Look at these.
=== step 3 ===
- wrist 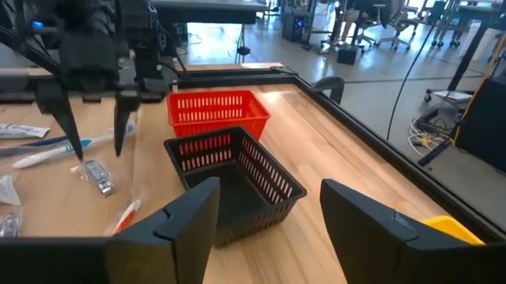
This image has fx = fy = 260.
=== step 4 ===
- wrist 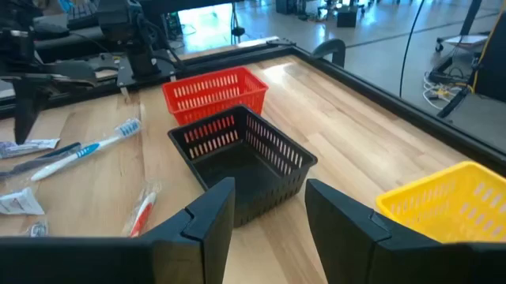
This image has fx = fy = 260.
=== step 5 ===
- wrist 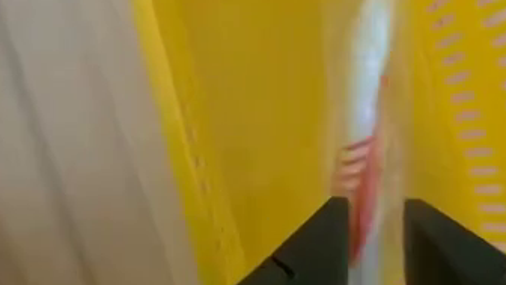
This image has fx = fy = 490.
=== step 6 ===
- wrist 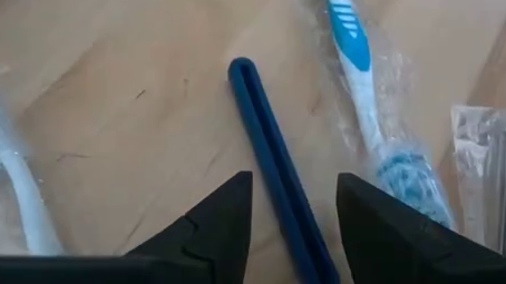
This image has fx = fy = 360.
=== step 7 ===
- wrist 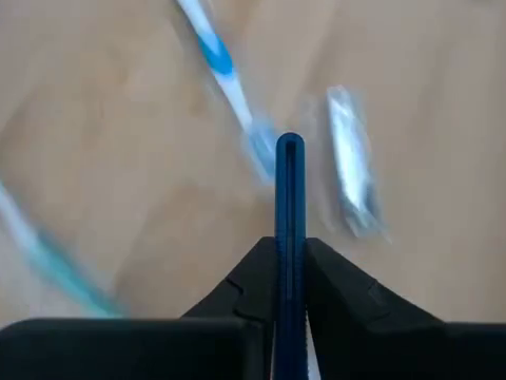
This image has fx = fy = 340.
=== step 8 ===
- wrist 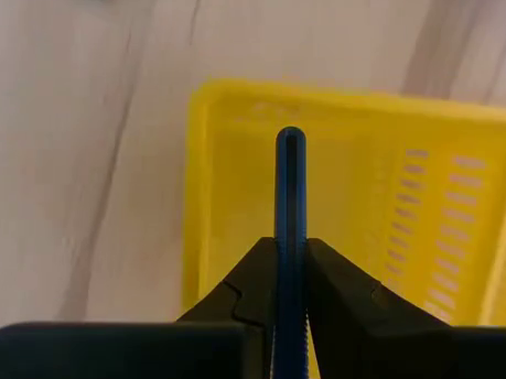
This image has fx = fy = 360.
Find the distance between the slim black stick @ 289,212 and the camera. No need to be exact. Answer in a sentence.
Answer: The photo places the slim black stick @ 289,212 at a depth of 9 cm.
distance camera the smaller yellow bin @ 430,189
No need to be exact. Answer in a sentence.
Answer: In this image, the depth of the smaller yellow bin @ 430,189 is roughly 14 cm.
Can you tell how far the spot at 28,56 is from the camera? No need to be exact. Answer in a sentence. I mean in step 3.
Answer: Seen from the camera, the spot at 28,56 lies at a depth of 48 cm.
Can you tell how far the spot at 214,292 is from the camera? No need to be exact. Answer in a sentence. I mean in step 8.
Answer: The spot at 214,292 has a depth from the camera of 7 cm.
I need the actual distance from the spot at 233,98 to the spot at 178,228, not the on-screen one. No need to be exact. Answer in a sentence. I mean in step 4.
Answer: A string stretched from the spot at 233,98 to the spot at 178,228 would measure 33 cm.
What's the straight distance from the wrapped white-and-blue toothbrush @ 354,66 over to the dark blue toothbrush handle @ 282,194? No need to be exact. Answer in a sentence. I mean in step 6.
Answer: The vector from the wrapped white-and-blue toothbrush @ 354,66 to the dark blue toothbrush handle @ 282,194 has a length of 6 cm.
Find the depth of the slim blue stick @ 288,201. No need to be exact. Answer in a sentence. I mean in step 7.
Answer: The slim blue stick @ 288,201 sits 11 cm from the camera.
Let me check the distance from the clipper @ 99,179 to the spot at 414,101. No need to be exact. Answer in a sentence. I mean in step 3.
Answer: The clipper @ 99,179 and the spot at 414,101 are 341 cm apart.
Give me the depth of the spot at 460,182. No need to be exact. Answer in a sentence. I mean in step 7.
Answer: From where the picture was taken, the spot at 460,182 is about 18 cm away.
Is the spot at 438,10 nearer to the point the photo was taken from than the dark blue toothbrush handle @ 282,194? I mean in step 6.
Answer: nope
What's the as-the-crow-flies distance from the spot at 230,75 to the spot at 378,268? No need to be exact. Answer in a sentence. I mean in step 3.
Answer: Taking depth into account, the spot at 230,75 and the spot at 378,268 are 64 cm apart.
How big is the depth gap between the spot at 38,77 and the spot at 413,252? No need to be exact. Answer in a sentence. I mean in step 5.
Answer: From the viewpoint, the spot at 38,77 is farther than the spot at 413,252 by approximately 7 cm.
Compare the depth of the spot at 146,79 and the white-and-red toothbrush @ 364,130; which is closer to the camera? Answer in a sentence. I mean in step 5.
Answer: The nearer to the camera, of the spot at 146,79 and the white-and-red toothbrush @ 364,130, is the white-and-red toothbrush @ 364,130.
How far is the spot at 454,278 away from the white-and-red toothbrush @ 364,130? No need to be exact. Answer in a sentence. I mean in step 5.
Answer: Measured point to point, the spot at 454,278 and the white-and-red toothbrush @ 364,130 are 8 cm apart.
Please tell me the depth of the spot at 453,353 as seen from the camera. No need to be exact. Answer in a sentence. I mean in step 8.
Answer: The distance between the camera and the spot at 453,353 comes out to 4 cm.
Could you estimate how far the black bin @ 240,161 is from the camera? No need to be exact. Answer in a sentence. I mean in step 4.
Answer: Seen from the camera, the black bin @ 240,161 lies at a depth of 35 cm.
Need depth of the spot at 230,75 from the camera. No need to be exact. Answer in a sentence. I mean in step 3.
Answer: The camera is separated from the spot at 230,75 by 67 cm.
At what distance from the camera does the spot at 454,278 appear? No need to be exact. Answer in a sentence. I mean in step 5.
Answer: The spot at 454,278 appears at a camera distance of 7 cm.
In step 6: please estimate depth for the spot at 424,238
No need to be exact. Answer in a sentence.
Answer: Looking through the camera, the spot at 424,238 is about 7 cm away.
